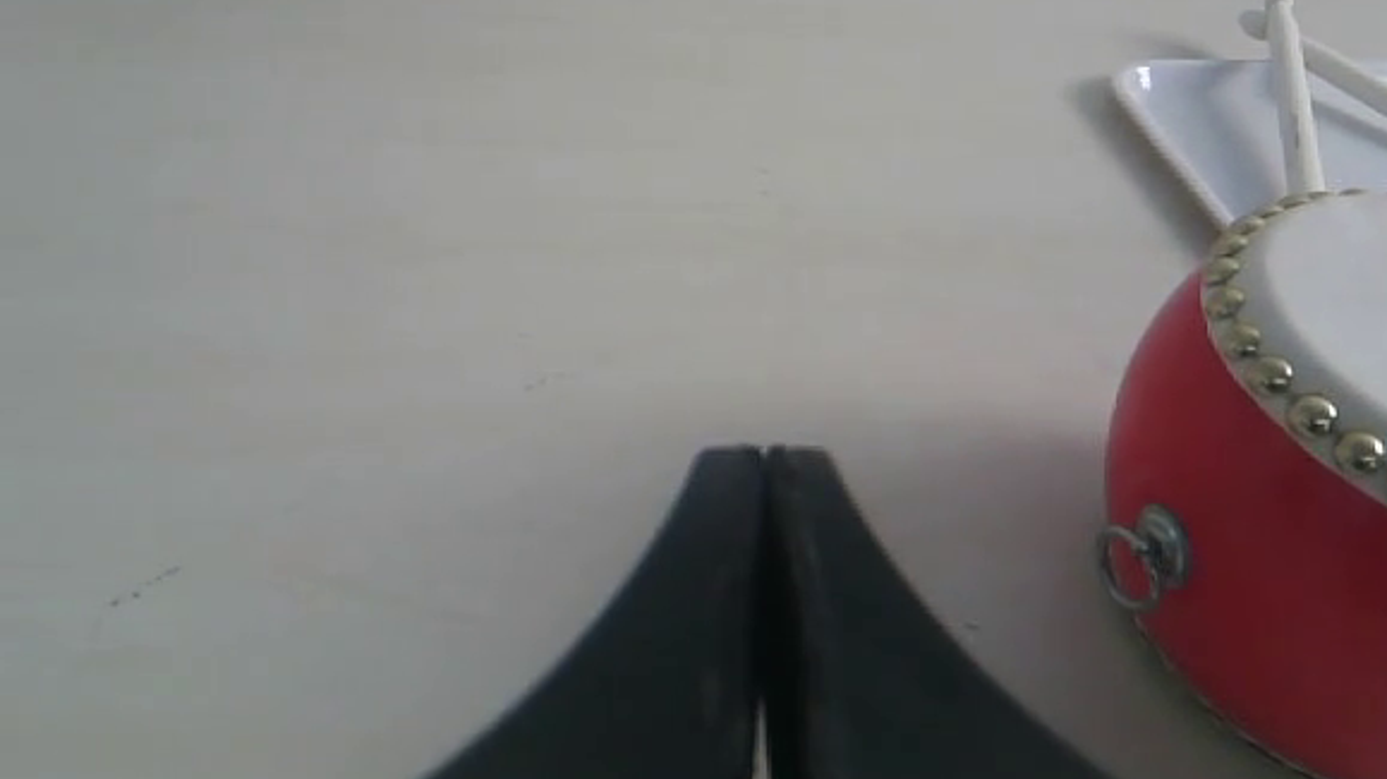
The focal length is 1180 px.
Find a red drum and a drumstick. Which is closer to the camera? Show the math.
Red drum: at (1318, 547), depth ≈ 24.5 cm
Drumstick: at (1385, 99), depth ≈ 55.2 cm
Compare the depths: 24.5 < 55.2
Closer: red drum
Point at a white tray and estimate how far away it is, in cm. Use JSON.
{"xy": [1206, 111], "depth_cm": 55.9}
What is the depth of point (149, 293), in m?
0.39
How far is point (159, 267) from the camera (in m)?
0.40
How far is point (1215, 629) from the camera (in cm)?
27.0
